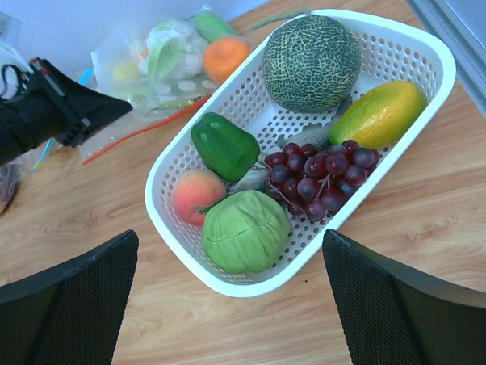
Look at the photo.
Input: Is the white basket at pixel column 399, row 52 less or more of a hazard to an arm working on the left side of the view than to one on the right?
A) less B) more
Output: A
Input: After spinning the image half a turn, is the yellow-green fruit at pixel column 377, row 120 on the left-hand side?
A) no B) yes
Output: B
